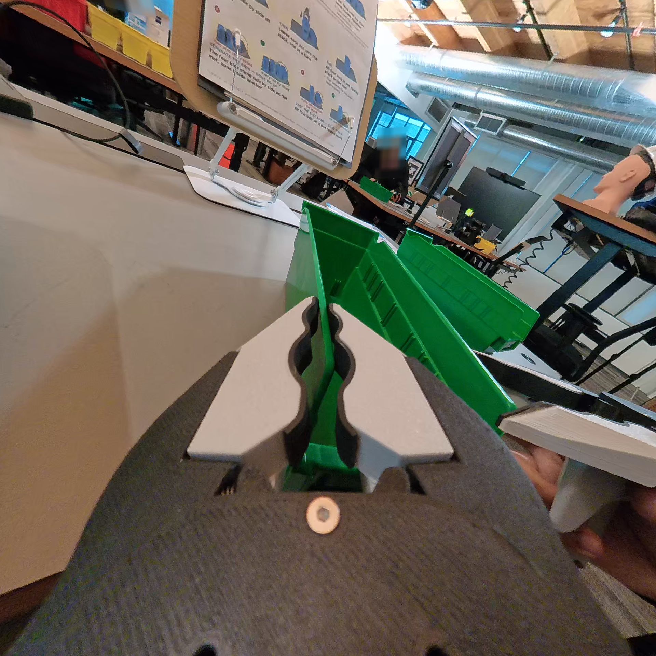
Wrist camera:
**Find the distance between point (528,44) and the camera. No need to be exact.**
approx. 177 inches

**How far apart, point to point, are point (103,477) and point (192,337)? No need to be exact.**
approx. 4 inches

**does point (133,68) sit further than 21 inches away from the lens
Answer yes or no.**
yes

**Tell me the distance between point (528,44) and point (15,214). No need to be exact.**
approx. 282 inches

